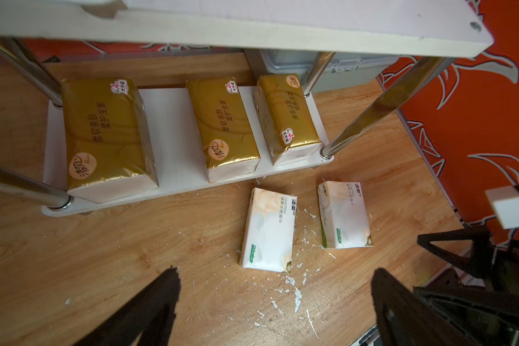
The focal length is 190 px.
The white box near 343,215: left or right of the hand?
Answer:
Confirmed: right.
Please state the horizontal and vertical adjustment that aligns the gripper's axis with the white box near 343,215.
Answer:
The gripper should go 5.9 inches to the right and 7.0 inches down.
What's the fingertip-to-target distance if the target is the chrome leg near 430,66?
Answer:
The chrome leg near 430,66 is 10.4 inches away.
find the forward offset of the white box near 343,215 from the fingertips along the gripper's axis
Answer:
Still 10.1 inches.
